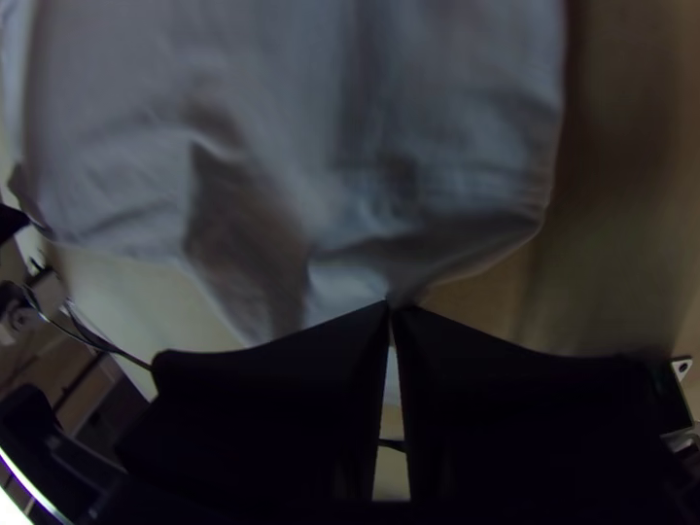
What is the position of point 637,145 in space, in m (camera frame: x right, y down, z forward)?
(0.111, -0.043, 0.088)

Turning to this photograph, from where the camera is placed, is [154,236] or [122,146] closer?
[122,146]

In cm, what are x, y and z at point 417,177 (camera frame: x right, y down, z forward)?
(2.4, -3.1, 11.6)

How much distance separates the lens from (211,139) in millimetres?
137

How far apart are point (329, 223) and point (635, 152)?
0.433 feet

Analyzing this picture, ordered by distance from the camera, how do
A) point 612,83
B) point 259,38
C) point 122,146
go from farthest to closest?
point 122,146
point 259,38
point 612,83

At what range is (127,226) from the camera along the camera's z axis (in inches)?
8.00

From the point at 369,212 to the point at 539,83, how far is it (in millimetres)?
80

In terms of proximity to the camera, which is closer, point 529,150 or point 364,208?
point 529,150

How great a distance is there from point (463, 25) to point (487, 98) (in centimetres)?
2.8

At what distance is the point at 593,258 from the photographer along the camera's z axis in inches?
4.71

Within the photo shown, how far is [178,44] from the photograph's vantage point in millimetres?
123

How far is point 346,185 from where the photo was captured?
0.13 metres

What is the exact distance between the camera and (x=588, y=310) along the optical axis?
0.13 metres

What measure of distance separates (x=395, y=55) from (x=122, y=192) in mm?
199

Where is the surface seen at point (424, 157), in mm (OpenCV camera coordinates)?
(26, -37, 112)

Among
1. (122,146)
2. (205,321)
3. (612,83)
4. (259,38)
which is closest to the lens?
(612,83)

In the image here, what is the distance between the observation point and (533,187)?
0.345ft

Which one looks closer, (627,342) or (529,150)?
(529,150)

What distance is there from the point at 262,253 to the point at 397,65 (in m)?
0.10

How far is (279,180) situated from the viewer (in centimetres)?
13.8

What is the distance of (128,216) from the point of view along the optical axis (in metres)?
0.20

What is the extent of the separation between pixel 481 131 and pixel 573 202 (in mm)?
51
